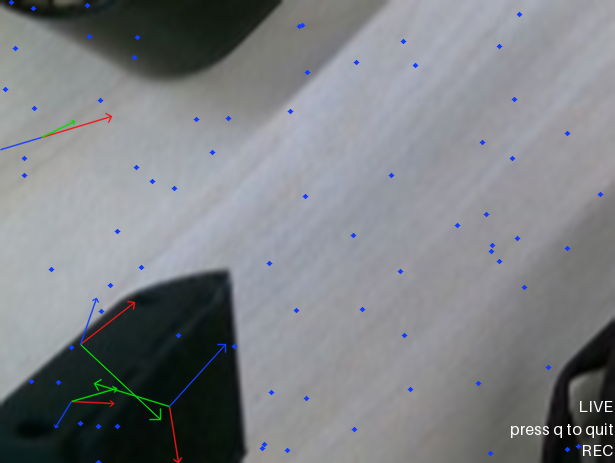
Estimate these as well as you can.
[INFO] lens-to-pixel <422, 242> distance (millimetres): 140
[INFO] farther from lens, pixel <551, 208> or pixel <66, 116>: pixel <66, 116>
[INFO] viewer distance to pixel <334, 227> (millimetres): 146
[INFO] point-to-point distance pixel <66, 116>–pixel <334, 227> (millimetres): 55
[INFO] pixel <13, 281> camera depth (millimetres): 166
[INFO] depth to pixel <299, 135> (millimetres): 151
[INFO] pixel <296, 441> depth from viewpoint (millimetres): 143
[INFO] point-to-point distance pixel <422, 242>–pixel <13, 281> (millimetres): 76
